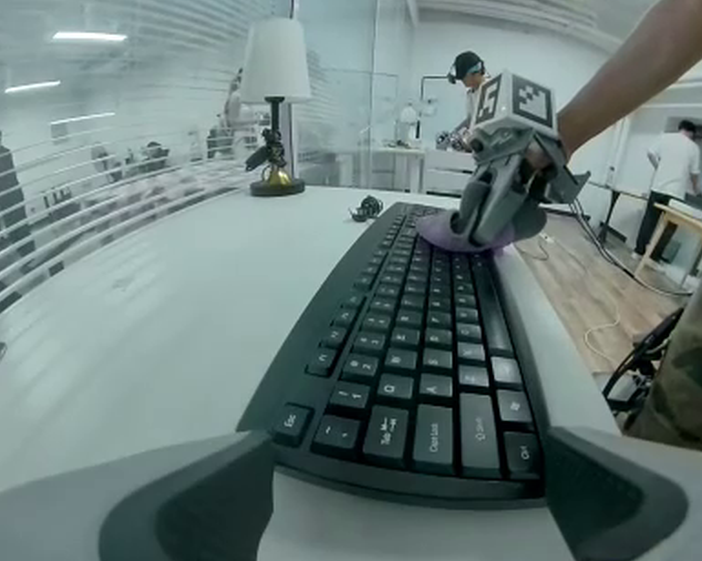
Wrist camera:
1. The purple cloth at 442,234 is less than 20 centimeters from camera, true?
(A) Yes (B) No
B
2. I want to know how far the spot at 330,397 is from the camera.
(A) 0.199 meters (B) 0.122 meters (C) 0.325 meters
B
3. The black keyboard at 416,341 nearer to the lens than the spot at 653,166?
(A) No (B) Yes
B
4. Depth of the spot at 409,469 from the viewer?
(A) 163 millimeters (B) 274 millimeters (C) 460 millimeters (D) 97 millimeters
D
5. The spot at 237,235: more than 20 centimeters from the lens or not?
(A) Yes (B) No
A
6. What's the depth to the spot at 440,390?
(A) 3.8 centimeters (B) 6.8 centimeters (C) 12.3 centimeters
C
